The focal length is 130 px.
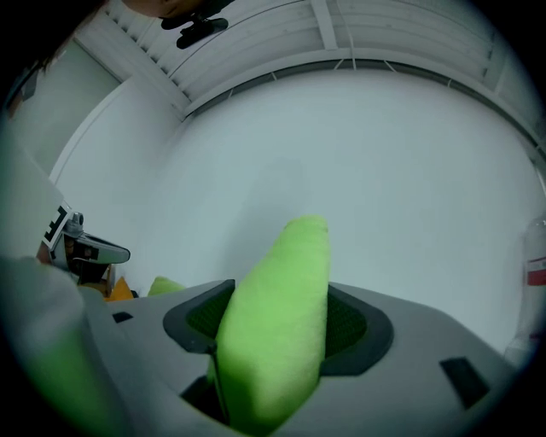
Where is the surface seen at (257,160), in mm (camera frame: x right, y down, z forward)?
(-71, -244, 513)

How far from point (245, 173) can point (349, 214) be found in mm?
411

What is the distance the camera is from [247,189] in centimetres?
47.1

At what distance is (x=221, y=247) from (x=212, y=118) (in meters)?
1.24

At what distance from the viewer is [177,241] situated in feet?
1.74

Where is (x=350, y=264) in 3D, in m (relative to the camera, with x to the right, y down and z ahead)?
(0.182, 0.110, 0.271)

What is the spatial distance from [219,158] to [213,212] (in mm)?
334

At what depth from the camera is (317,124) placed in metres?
0.47

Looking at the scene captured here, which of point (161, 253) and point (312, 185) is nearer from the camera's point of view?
point (312, 185)

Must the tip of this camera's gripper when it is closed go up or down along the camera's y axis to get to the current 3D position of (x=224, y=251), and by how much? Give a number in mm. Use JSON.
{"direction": "down", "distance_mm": 60}

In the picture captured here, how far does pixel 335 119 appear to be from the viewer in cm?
45.0

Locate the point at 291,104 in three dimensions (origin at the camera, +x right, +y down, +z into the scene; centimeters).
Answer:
(10.2, -66.7, 60.9)

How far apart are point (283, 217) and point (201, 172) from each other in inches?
22.58

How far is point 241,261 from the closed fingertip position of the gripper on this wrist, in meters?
0.30

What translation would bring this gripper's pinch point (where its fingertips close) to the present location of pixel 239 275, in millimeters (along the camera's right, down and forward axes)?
(-97, 119, 254)

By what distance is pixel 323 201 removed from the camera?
0.35 metres

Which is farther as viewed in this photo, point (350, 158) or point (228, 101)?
point (228, 101)

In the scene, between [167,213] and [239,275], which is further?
[167,213]

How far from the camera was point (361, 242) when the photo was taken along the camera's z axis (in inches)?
10.93

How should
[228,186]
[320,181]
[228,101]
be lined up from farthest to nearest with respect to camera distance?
[228,101] > [228,186] > [320,181]

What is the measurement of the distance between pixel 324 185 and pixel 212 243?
0.43m

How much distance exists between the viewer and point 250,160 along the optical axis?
1.737 feet

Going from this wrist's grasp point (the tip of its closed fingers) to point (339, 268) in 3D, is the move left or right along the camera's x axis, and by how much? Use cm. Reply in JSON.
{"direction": "right", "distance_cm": 16.3}

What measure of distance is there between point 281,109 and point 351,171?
0.59 m

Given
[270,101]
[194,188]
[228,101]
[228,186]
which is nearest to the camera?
[228,186]

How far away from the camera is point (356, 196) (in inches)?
12.59

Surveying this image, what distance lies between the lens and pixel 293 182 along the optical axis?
1.340 feet
